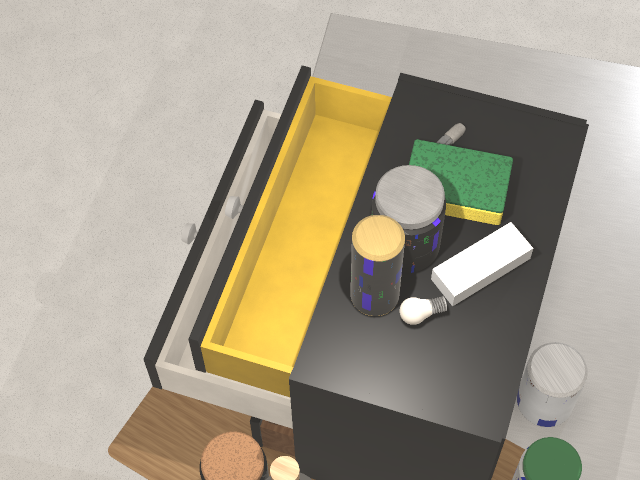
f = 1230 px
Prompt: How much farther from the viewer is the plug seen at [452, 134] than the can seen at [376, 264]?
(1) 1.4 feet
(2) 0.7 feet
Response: (2) 0.7 feet

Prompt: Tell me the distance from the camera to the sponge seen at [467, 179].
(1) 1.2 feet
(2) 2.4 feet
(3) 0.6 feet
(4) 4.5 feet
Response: (4) 4.5 feet

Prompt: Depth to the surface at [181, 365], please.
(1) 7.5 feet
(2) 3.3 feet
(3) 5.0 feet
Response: (3) 5.0 feet

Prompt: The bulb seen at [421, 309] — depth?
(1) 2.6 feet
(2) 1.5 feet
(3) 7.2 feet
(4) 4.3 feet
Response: (4) 4.3 feet

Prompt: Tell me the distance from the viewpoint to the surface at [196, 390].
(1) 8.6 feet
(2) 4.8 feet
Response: (2) 4.8 feet

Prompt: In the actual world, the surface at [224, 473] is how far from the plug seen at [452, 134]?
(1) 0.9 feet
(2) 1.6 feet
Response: (2) 1.6 feet

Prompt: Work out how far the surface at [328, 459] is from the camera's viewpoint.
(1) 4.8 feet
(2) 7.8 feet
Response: (1) 4.8 feet

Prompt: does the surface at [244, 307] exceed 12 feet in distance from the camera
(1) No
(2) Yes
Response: (1) No

